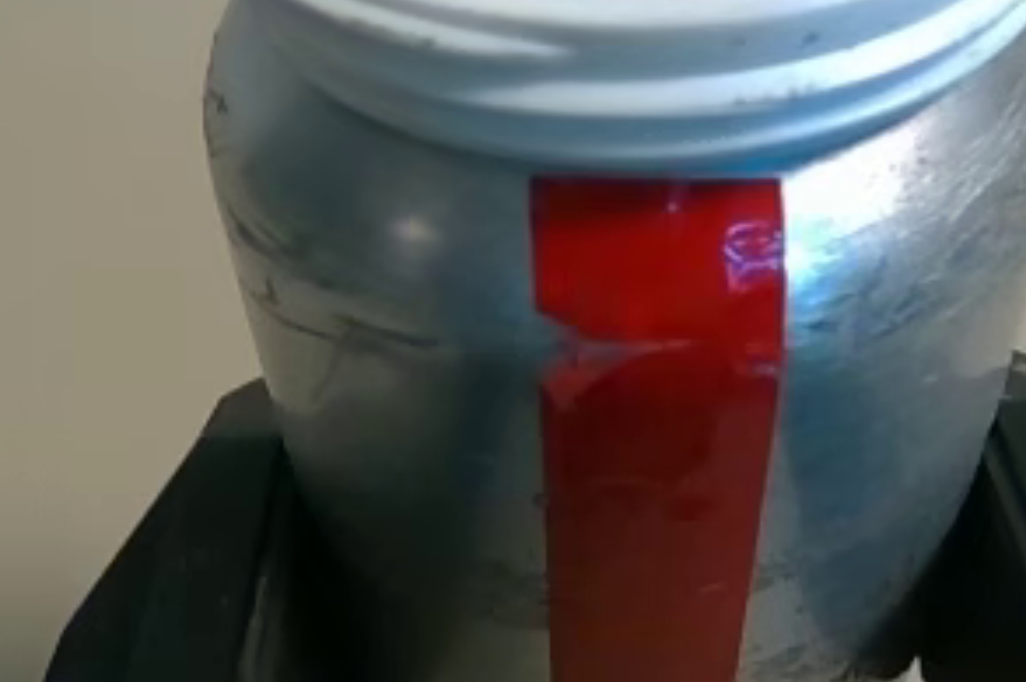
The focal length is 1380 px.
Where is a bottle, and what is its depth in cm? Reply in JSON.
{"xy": [635, 323], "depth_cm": 7.2}
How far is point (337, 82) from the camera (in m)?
0.072
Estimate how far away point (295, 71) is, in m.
0.075
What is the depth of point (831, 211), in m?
0.072
